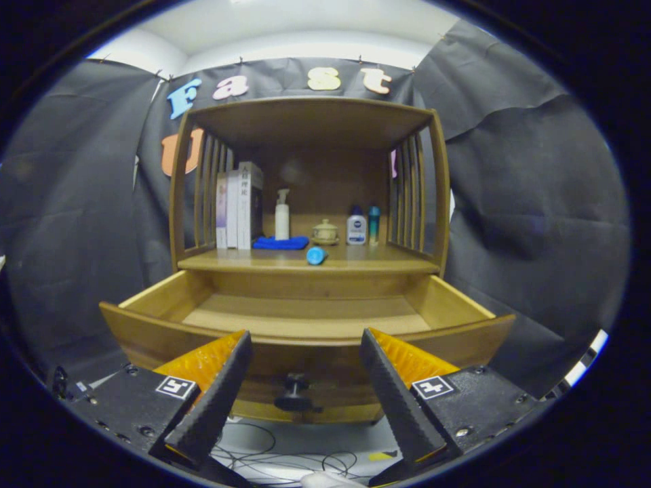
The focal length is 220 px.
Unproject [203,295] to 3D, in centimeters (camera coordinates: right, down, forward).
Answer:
(-28.5, 14.0, 44.4)

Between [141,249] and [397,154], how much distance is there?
4.268 ft

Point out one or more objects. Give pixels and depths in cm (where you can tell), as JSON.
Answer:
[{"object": "folded blue cloth", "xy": [280, 245], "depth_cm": 58.3}, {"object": "small lidded ceramic pot", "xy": [325, 232], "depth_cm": 65.6}, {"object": "countertop", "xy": [371, 262], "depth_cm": 44.1}, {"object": "white spray bottle", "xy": [282, 216], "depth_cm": 67.4}, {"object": "dark round knob", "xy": [296, 394]}, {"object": "teal tube", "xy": [373, 225], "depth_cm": 72.2}]

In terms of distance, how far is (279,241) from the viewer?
58.2cm

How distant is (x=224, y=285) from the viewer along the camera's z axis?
0.492 meters

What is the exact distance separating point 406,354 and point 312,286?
0.409m

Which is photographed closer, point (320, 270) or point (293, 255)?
point (320, 270)

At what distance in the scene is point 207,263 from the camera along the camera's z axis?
0.378 metres

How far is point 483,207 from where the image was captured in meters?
0.755

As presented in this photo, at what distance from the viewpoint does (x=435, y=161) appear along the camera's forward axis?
15.45 inches

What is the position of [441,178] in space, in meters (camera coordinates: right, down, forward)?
(0.239, -0.152, 0.380)

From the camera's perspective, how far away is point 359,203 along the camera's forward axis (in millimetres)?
725

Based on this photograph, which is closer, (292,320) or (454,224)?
(292,320)

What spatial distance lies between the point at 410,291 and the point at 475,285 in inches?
22.54

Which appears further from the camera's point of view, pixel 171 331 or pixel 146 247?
pixel 146 247

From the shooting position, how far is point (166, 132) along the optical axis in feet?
2.765

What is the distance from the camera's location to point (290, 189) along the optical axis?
70.7 cm

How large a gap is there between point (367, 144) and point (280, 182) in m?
0.326
